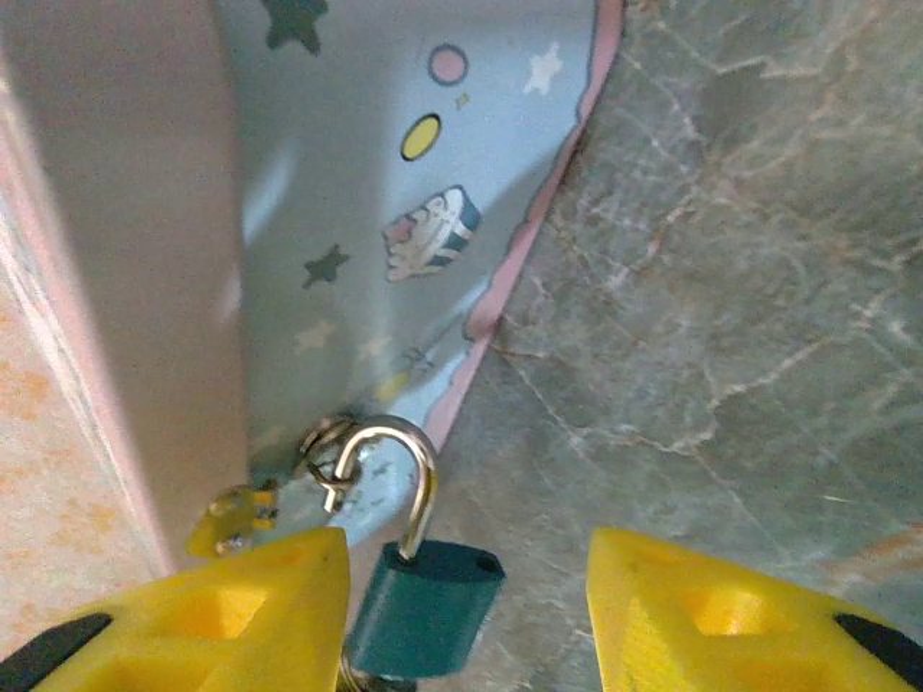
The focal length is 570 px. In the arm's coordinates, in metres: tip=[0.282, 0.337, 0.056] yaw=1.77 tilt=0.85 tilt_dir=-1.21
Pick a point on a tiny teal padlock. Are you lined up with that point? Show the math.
Tiny teal padlock: at (421, 611)
Where the gripper would land, going straight down: (607, 448)
Offset right in the image ≈ -0.006 m
Offset up in the image ≈ -0.017 m
Image right, in the arm's axes = (cos(yaw), sin(yaw)) = (cos(1.77), sin(1.77)) = (-0.198, 0.980)
Image up, in the arm's axes = (-sin(yaw), cos(yaw)) = (-0.980, -0.198)
Move = offset right × image right + offset up × image up = -0.006 × (-0.198, 0.980) + (-0.017) × (-0.980, -0.198) = (0.018, -0.003) m
Target = tip + move = (0.282, 0.337) + (0.018, -0.003) = (0.300, 0.334) m
Length of the move = √(0.018² + (-0.003)²) = 0.018 m
Lined up (within 0.02 m)? 0.018 < 0.02, so yes
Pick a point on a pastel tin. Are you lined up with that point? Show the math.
Pastel tin: at (375, 188)
Where the gripper would land, going straight down: (607, 448)
Offset right in the image ≈ -0.020 m
Offset up in the image ≈ 0.056 m
Image right, in the arm's axes = (cos(yaw), sin(yaw)) = (cos(1.77), sin(1.77)) = (-0.198, 0.980)
Image up, in the arm's axes = (-sin(yaw), cos(yaw)) = (-0.980, -0.198)
Move = offset right × image right + offset up × image up = -0.020 × (-0.198, 0.980) + 0.056 × (-0.980, -0.198) = (-0.051, -0.031) m
Target = tip + move = (0.282, 0.337) + (-0.051, -0.031) = (0.231, 0.306) m
Length of the move = √((-0.051)² + (-0.031)²) = 0.060 m
Lined up (within 0.02 m)? 0.060 ≥ 0.02, so no
